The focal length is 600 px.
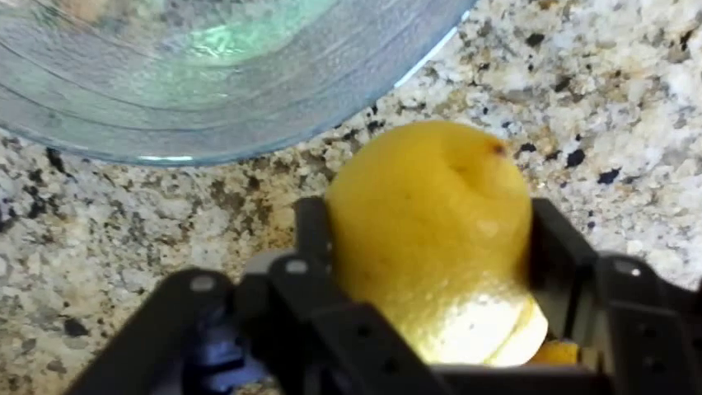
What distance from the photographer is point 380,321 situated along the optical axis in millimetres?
100

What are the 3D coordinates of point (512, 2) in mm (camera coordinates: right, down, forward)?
(81, -99, 309)

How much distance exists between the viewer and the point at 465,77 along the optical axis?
325mm

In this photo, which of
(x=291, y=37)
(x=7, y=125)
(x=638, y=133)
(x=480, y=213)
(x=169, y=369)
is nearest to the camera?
(x=169, y=369)

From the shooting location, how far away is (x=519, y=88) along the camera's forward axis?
0.327 m

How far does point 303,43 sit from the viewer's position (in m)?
0.273

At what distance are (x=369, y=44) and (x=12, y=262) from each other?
0.950ft

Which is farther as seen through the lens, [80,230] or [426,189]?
[80,230]

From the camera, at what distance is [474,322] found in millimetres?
148

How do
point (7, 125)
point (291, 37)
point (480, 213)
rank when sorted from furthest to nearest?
point (291, 37) > point (7, 125) > point (480, 213)

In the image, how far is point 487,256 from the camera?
0.145 meters

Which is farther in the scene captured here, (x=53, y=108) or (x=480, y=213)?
(x=53, y=108)

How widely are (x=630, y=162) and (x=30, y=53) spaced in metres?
0.312

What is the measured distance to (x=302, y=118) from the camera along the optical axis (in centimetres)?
24.1

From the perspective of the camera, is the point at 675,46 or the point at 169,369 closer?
the point at 169,369

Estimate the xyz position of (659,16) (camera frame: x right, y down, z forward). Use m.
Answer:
(0.153, -0.090, 0.309)

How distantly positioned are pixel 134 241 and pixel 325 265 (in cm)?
28.1

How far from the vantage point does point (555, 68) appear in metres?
0.322

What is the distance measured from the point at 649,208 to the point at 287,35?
0.737 ft

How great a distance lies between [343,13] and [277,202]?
0.437 ft

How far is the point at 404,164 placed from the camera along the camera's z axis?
152 mm

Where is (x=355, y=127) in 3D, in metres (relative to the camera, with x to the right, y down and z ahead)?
(0.002, -0.039, 0.340)

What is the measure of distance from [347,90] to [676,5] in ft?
0.602
